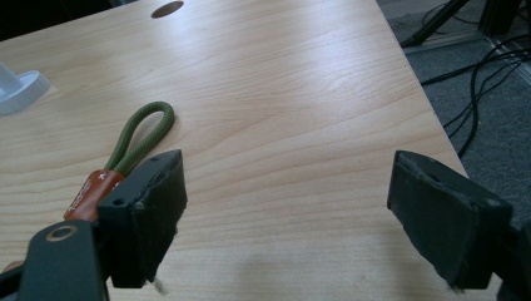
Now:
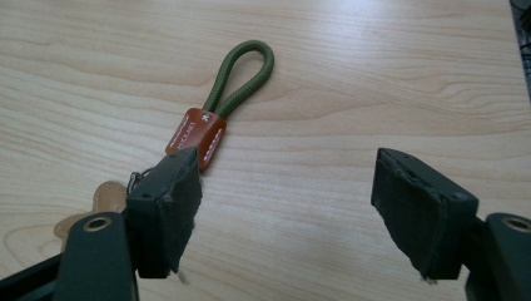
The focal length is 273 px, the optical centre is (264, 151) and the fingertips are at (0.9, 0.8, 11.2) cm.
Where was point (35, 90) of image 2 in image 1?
out of view
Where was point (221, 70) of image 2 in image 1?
[122, 133]
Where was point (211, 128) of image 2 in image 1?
[106, 184]
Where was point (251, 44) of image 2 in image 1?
[151, 106]
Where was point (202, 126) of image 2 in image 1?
[98, 184]
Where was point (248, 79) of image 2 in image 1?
[148, 134]
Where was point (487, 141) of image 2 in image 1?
[377, 114]
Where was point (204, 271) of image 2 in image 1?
out of view
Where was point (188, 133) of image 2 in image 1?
[84, 193]
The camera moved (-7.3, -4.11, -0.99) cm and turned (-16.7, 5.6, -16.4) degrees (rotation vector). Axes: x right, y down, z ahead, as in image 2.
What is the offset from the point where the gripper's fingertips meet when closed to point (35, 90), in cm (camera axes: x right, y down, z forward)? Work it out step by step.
Same point in image 1: out of view, so can't triangulate
Depth ~ 18.4 cm
Right of the camera ~ -15.6 cm
Down from the camera ~ -4.1 cm
From the fingertips = (right, down, depth) - fingertips = (-15.6, -4.1, 18.4) - (0.9, 0.8, 11.2) = (-16.5, -4.9, 7.2) cm
Between the fingers? no
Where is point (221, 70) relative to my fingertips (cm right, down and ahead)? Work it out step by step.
Same point in image 1: (122, 133)
Lens distortion: small
Corrected for the turn = (122, 133) rotated by (16.7, -5.6, 16.4) degrees = (96, -5)
Parallax in x = 96 - 221 = -125 px
Pixels from centre = 96 - 264 = -168 px
Depth = (focal length * move right - pixels from centre * move ahead) / parallax = (273 * (-7.3) - (-168) * (-0.99)) / (-125) = (-1992.9 - 166.32) / (-125) = -2159.22 / (-125) = 17.3 cm
Right of the camera = (x - centre x) * depth / focal length = (221 - 264) * 17.3 / 273 = -2.7 cm
Down from the camera = (y - centre y) * depth / focal length = (70 - 151) * 17.3 / 273 = -5.1 cm
From the fingertips = (right, down, depth) - fingertips = (-2.7, -5.1, 17.3) - (0.9, 0.8, 11.2) = (-3.6, -5.9, 6.1) cm
Between the fingers? no
